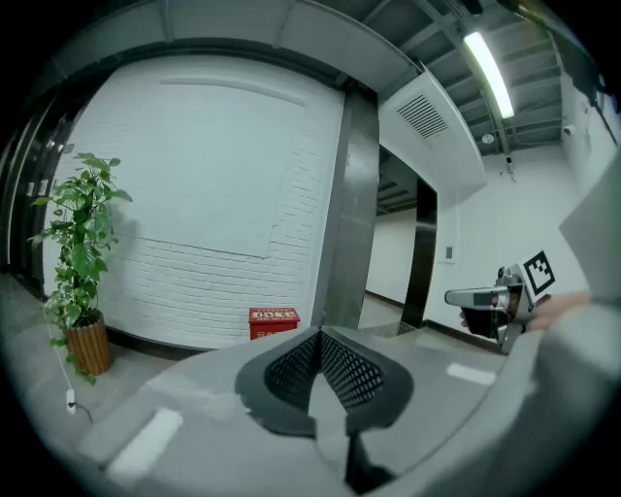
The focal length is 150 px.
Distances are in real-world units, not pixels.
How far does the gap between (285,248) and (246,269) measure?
0.365 meters

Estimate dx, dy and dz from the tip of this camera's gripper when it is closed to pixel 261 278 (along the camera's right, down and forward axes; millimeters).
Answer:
(-443, 186, 1052)

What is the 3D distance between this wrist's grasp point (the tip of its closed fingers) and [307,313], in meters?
1.328

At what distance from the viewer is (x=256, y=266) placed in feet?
3.748

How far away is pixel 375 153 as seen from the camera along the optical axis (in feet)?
4.217

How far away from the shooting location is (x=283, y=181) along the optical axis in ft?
3.876

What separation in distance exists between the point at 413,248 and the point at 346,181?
250.3 centimetres

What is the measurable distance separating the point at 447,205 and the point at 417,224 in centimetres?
73.2

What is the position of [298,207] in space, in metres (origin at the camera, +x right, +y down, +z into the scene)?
(-0.137, -0.369, 1.247)

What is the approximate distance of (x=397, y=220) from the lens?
3.363 metres

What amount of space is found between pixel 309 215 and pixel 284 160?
1.766 feet

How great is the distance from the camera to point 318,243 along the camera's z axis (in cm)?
132.1

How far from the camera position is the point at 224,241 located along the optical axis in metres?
1.035

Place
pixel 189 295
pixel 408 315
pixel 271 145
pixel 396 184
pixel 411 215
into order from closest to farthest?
pixel 189 295 < pixel 271 145 < pixel 396 184 < pixel 408 315 < pixel 411 215

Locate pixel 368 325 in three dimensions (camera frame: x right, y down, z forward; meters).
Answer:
(1.036, 1.464, 2.525)

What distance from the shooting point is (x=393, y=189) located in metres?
2.615

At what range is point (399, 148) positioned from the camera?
1813 millimetres

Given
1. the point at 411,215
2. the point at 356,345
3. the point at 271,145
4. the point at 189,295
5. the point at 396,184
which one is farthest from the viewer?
the point at 411,215

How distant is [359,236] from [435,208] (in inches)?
94.69

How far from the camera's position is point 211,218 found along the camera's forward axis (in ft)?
3.226

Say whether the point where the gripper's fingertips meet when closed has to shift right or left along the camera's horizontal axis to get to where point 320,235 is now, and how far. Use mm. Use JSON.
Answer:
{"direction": "right", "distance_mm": 53}

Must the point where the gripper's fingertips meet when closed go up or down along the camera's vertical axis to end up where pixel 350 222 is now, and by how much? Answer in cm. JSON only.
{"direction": "up", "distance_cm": 27.6}

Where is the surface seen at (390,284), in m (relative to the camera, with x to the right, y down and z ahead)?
(1.881, 0.877, 3.313)

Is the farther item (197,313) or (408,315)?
(408,315)

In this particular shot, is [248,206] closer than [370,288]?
Yes

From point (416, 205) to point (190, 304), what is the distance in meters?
4.048
